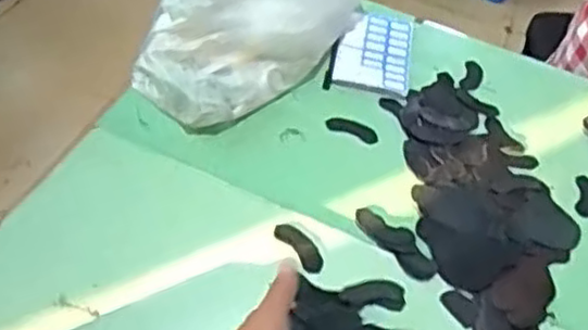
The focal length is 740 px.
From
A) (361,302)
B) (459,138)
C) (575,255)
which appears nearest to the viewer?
(361,302)

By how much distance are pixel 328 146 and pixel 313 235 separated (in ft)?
0.579

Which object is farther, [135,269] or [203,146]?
[203,146]

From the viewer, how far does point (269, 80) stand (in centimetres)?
113.0

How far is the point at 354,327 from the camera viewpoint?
856 mm

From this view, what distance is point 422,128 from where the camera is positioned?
1121 millimetres

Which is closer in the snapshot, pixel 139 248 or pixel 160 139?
pixel 139 248

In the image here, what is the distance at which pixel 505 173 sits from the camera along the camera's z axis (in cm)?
107.9

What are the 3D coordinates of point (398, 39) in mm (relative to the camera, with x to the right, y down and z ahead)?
(178, -215, 1255)

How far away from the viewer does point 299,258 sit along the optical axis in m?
0.922

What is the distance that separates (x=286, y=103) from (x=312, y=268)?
11.65 inches

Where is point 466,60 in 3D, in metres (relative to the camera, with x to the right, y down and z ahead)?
(0.296, -0.180, 1.262)

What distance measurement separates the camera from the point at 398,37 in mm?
1259

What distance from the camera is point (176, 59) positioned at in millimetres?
1110

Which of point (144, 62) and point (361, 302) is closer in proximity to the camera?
point (361, 302)

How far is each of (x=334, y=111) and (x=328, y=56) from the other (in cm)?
11.1

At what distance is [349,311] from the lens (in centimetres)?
87.7

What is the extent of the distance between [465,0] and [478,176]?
167.7 cm

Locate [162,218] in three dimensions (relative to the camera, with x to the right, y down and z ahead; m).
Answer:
(-0.166, 0.066, 0.947)

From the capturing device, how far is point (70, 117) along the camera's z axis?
197.5 cm

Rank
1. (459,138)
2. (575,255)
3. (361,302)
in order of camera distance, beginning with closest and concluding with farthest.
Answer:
(361,302), (575,255), (459,138)

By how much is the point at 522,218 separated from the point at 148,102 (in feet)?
1.789

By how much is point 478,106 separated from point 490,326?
0.398 metres
